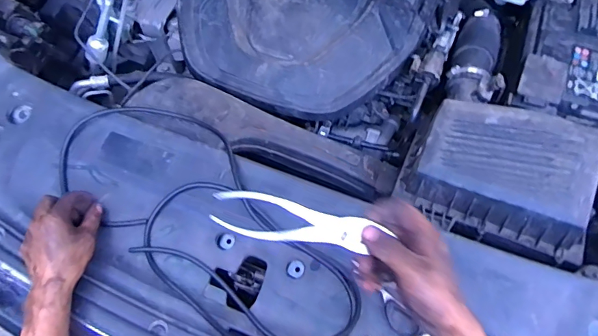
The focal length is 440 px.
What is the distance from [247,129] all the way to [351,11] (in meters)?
0.312

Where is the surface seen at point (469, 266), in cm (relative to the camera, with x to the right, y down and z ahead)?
(22.7, 13.2, 58.5)

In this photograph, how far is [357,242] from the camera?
42.9 centimetres

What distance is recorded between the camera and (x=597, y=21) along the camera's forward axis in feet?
2.669

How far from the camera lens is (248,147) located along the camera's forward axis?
0.725 metres

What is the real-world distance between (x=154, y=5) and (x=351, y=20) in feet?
1.715

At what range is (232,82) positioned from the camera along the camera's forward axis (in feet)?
2.735

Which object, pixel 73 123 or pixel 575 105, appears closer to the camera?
pixel 73 123

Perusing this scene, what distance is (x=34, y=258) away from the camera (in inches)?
21.01

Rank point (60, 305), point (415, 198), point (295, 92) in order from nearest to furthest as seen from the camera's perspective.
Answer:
point (60, 305) < point (415, 198) < point (295, 92)

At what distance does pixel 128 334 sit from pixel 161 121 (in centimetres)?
32.2

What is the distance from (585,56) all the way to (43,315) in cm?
92.0

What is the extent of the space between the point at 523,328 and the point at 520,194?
216mm

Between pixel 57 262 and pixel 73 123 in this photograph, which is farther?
pixel 73 123

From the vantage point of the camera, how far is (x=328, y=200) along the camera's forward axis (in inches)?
23.58

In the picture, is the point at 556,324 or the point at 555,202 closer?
the point at 556,324

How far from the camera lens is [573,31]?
0.808m

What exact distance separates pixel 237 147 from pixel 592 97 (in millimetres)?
613

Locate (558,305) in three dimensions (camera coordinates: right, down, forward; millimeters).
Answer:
(327, 174, 552)

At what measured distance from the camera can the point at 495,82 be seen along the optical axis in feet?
2.441

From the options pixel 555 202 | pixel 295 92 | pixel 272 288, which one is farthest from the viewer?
pixel 295 92

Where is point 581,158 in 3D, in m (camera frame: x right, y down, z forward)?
(0.433, -0.014, 0.669)

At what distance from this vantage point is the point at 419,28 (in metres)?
0.808
